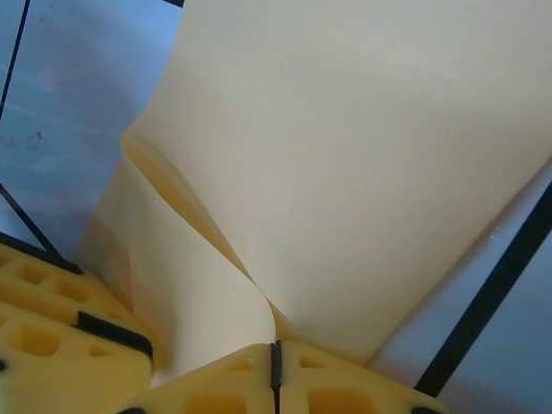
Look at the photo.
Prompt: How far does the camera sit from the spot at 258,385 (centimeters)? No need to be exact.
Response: About 7 cm

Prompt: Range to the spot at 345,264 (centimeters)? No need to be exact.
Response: About 9 cm

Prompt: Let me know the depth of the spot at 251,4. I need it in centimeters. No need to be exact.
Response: About 10 cm

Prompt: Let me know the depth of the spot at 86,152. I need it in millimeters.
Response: About 143 mm

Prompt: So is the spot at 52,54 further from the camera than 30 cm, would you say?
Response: No

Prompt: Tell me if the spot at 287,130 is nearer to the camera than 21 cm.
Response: Yes

